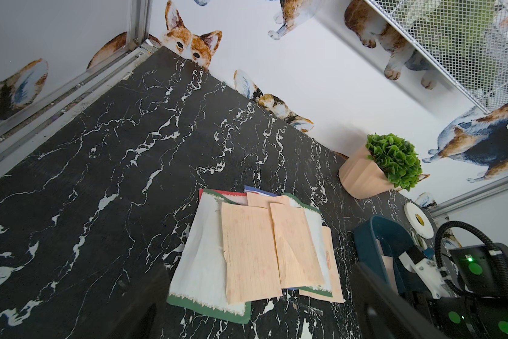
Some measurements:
Operator question: is the stationery paper located at 253,283 to the gripper's left in this view?
Answer: yes
